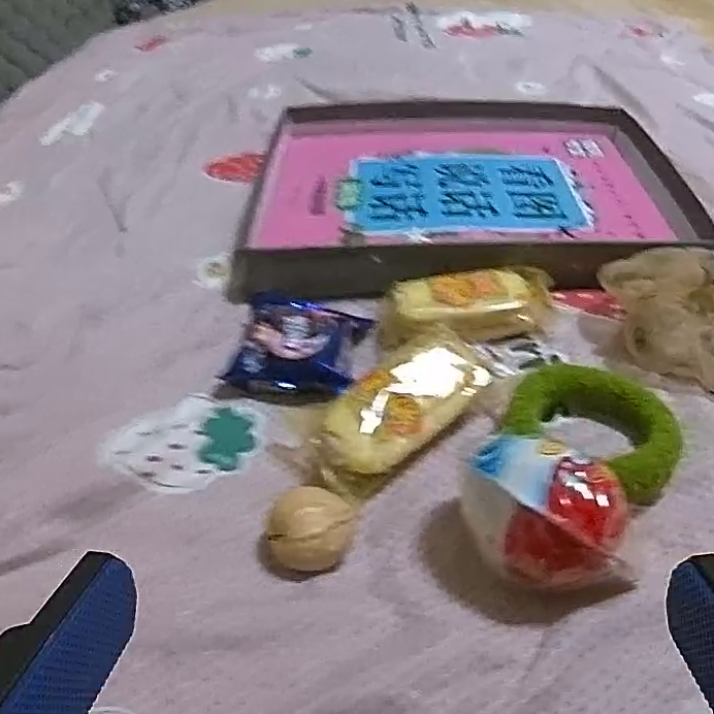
<question>In normalised coordinates running from -1 at the right edge to +1 at the left edge, is the shallow dark box at (664, 183)'s horizontal coordinate negative or positive?</question>
<answer>negative</answer>
<question>In a horizontally flipped copy of this image, which side of the walnut would the beige scrunchie be on, right or left?</question>
<answer>left</answer>
<question>If the walnut is going to bump into the beige scrunchie by moving sideways, it has to move which way in the picture, right or left?</question>
<answer>right</answer>
<question>Would it be wrong to call the walnut the larger one compared with the beige scrunchie?</question>
<answer>yes</answer>
<question>Turn the image a quarter turn anticlockwise: which of the walnut or the beige scrunchie is then nearer the left-hand edge?</question>
<answer>the beige scrunchie</answer>
<question>Which one would leave less free room on a small plate if set down on it, the beige scrunchie or the walnut?</question>
<answer>the beige scrunchie</answer>
